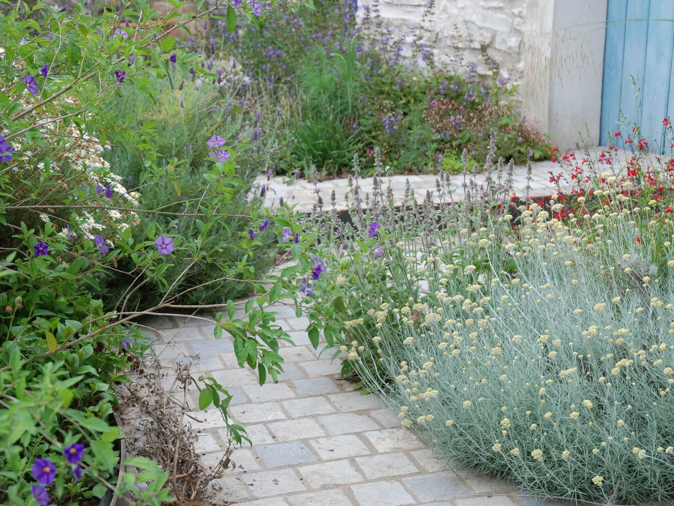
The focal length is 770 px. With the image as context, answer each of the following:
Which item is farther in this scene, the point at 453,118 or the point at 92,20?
the point at 453,118

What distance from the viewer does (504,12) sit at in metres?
7.62

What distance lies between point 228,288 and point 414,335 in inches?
50.7

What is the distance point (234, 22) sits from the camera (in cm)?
229

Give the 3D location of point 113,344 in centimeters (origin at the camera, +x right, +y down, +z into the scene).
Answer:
(-75, 31, 259)

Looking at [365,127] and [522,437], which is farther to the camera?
[365,127]

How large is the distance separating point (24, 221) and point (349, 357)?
1365mm

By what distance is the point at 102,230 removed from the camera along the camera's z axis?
308 centimetres

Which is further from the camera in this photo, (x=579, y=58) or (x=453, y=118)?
(x=453, y=118)

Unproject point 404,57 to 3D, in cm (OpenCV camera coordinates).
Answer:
(73, -211, 836)

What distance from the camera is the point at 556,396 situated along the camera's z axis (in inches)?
106

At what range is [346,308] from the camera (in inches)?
139

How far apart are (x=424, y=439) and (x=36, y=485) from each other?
1860 millimetres

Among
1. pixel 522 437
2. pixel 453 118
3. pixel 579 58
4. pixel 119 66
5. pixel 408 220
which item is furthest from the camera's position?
pixel 453 118

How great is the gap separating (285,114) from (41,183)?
17.6ft

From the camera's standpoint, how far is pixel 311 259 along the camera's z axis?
8.46 ft

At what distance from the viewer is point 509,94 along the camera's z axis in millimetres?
7668

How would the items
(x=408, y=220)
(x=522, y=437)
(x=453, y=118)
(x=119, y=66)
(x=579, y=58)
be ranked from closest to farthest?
(x=119, y=66) → (x=522, y=437) → (x=408, y=220) → (x=579, y=58) → (x=453, y=118)

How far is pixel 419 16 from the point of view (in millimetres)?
8657

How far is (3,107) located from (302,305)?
2.13m

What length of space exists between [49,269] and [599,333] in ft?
6.41

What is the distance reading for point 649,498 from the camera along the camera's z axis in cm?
253

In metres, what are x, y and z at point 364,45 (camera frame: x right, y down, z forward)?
(0.32, -2.42, 9.01)
